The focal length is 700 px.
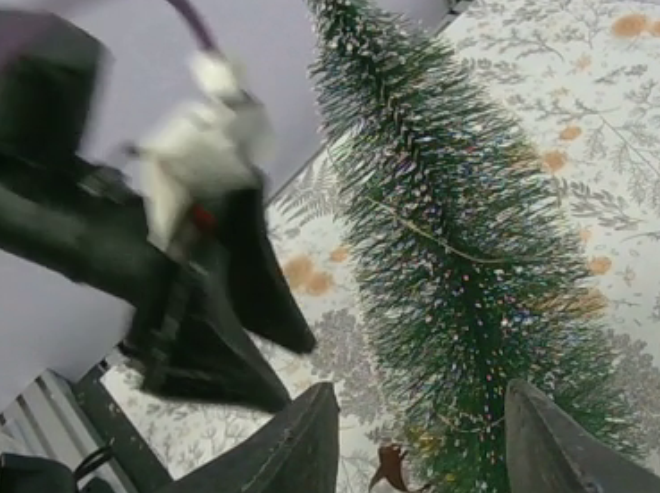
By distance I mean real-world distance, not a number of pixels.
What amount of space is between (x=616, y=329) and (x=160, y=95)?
1.841 ft

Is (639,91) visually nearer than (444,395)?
No

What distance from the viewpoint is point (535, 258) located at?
0.271 metres

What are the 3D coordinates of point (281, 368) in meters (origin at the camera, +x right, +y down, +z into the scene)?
(-0.046, 0.119, 0.684)

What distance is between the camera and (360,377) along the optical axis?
0.629 metres

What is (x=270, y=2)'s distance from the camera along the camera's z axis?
2.836 feet

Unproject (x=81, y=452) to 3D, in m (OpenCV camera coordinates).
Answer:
(-0.256, 0.215, 0.748)

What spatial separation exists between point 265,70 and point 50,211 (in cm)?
56.6

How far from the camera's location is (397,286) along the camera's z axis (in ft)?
0.935

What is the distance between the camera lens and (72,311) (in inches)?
34.21

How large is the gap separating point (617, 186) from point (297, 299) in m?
0.335

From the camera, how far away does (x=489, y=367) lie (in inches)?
11.35

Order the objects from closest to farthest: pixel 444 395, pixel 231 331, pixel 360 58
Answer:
pixel 360 58 < pixel 444 395 < pixel 231 331

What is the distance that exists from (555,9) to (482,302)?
26.01 inches

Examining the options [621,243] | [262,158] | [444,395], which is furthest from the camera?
[621,243]

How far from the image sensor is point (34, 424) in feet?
2.682

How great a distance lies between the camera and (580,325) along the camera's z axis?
0.288 m

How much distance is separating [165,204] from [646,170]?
0.457 meters

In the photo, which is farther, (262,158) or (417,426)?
(262,158)

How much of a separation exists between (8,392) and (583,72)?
0.748 m

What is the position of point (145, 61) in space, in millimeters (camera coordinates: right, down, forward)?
(-196, -198, 810)

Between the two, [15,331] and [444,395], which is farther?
[15,331]

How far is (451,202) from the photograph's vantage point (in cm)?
26.8
